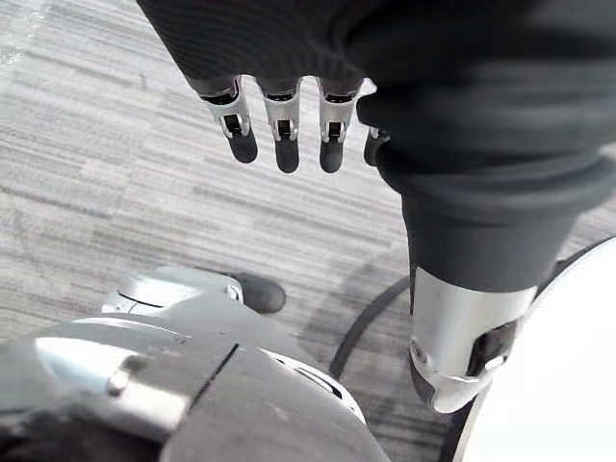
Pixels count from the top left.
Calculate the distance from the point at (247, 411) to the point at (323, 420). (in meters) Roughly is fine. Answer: 0.03 meters.
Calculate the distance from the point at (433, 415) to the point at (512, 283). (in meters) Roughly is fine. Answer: 0.63 meters.
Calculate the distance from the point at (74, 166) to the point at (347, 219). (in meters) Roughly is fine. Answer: 0.53 meters.
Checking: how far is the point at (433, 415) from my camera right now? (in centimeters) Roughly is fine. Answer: 57 centimeters.
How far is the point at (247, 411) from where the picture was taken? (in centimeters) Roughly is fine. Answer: 10 centimeters.
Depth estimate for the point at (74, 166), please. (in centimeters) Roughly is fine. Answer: 54 centimeters.
